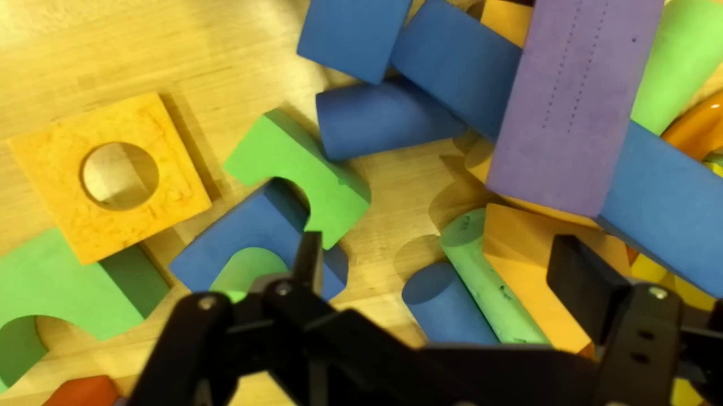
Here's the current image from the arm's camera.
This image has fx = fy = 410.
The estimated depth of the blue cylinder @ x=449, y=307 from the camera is ten inches.
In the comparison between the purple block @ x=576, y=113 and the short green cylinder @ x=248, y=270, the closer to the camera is the purple block.
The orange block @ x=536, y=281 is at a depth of eight inches.
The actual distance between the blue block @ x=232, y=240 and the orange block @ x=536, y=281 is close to seven inches.
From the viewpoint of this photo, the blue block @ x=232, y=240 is nine inches away.
